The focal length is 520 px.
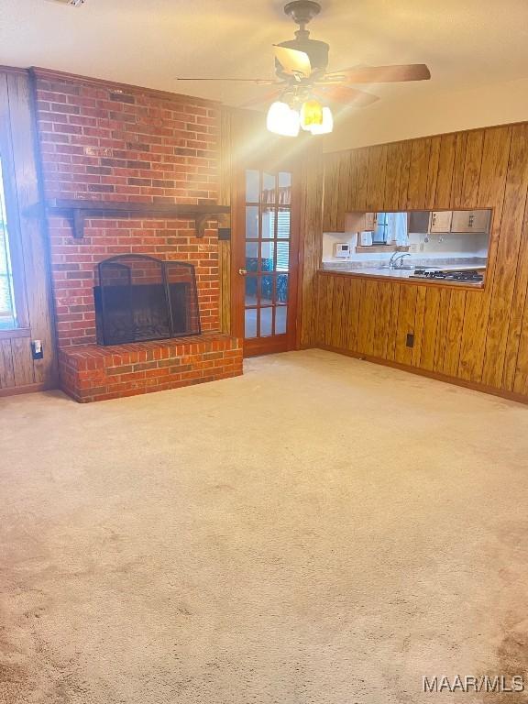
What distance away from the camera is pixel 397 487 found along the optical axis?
273 centimetres

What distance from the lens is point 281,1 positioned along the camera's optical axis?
258 cm

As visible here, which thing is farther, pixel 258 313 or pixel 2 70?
pixel 258 313

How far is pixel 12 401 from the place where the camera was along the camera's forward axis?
399 centimetres

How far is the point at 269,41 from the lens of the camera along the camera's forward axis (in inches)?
124

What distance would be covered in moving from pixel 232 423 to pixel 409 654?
6.89ft

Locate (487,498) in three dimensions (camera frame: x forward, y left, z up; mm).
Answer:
(2623, -1131, -741)

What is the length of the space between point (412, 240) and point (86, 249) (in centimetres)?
454

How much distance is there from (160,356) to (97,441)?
3.72ft

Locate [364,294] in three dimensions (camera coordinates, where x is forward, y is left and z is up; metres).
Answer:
(5.36, -1.04, 0.59)

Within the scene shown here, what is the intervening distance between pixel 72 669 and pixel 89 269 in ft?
10.7

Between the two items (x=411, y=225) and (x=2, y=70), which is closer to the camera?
(x=2, y=70)

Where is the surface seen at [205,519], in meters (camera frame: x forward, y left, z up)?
(2.40, 0.27, -0.78)

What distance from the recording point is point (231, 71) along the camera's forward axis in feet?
12.2

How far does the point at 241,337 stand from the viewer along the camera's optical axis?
5207 millimetres

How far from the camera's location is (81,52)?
11.1 ft

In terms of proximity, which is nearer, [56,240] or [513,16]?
[513,16]

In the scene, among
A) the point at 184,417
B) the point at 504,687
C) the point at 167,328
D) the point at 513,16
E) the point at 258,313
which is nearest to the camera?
the point at 504,687

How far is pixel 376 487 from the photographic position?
2.73 m

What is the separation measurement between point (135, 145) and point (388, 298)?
271 cm

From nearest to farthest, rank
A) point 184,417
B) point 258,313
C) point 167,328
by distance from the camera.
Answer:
1. point 184,417
2. point 167,328
3. point 258,313

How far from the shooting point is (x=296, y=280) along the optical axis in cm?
573

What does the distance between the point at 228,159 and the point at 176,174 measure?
2.00 ft
